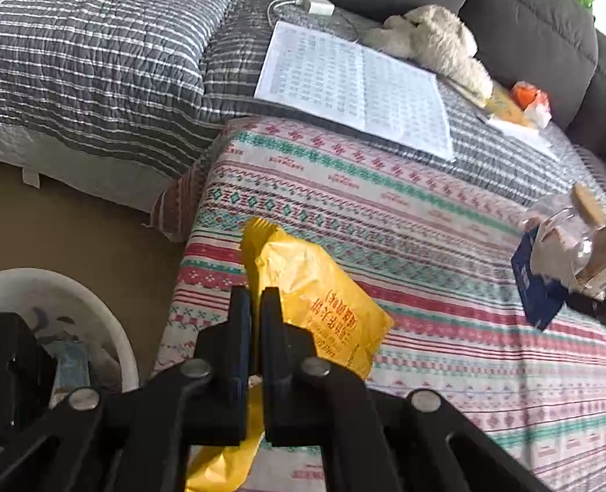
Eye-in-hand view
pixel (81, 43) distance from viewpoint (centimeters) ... 36.8
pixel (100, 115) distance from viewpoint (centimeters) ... 44.0
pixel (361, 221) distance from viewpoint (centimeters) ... 39.4
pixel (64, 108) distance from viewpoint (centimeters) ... 42.6
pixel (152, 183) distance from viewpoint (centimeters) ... 54.5
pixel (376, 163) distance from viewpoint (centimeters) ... 45.2
